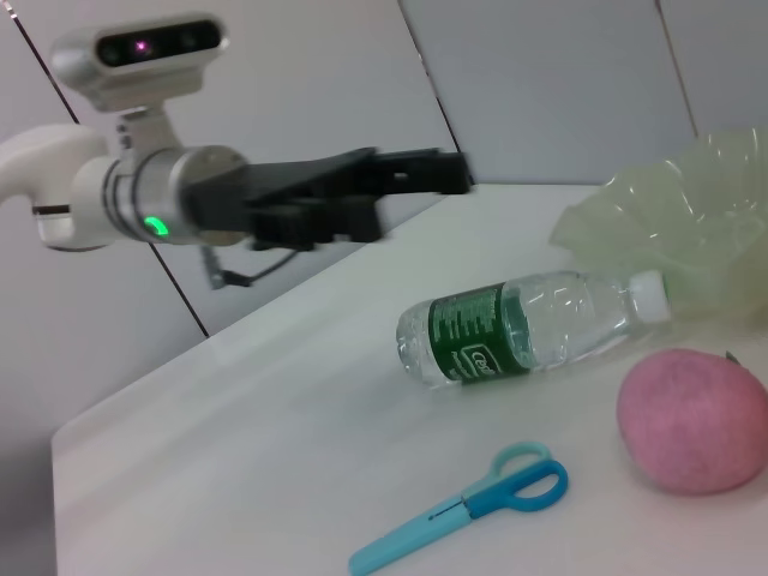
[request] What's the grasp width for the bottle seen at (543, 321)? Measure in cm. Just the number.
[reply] 5.8
